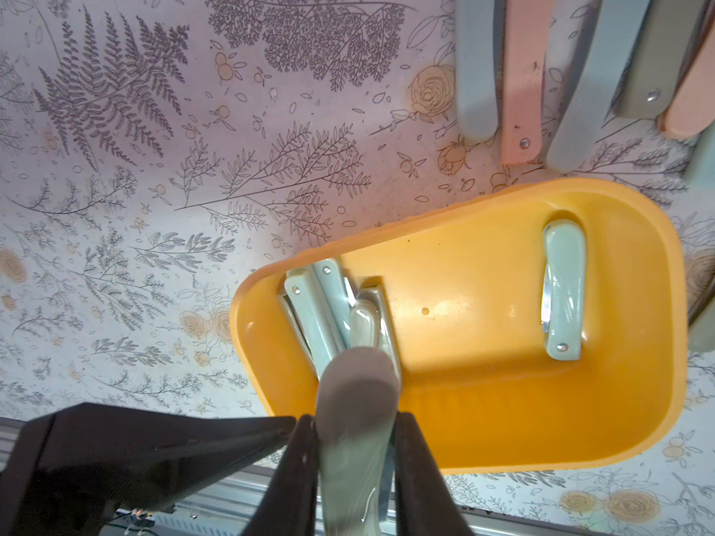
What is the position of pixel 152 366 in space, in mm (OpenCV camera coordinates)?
(-223, 100, 325)

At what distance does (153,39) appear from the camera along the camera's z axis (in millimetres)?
206

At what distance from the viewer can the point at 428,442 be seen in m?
0.22

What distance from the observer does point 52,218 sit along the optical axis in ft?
0.93

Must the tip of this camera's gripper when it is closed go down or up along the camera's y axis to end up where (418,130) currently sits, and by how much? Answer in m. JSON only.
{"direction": "up", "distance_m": 0.132}

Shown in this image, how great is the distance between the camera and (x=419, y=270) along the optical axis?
0.22 metres

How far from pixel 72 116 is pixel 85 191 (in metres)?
0.06

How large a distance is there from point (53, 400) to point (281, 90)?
1.559ft

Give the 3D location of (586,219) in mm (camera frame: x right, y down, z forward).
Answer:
(140, -28, 185)

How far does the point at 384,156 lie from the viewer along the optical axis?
0.20 m

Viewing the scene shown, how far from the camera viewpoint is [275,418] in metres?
0.14

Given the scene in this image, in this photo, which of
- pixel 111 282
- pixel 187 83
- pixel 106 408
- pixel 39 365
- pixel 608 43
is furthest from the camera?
pixel 39 365

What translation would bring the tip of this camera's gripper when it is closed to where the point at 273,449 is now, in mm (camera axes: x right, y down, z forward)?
(-37, 26, 39)

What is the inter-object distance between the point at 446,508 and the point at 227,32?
25.3 cm

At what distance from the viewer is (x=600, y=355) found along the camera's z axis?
0.676ft

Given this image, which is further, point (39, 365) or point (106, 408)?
point (39, 365)

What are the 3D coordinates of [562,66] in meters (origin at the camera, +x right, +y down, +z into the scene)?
(0.116, -0.106, 0.169)

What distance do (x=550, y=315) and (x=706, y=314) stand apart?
83 millimetres

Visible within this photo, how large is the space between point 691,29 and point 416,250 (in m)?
0.17

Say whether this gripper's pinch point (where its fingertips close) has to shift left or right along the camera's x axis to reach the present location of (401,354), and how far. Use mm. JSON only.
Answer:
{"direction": "right", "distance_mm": 37}

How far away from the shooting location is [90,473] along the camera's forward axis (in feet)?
0.36

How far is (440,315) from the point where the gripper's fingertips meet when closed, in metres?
0.15

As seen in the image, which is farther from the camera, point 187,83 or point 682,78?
point 187,83

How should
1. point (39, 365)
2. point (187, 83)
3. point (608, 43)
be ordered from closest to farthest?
1. point (608, 43)
2. point (187, 83)
3. point (39, 365)

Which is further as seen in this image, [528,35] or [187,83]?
[187,83]

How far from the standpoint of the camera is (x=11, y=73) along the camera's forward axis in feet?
0.78

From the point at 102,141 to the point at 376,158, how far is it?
226 millimetres
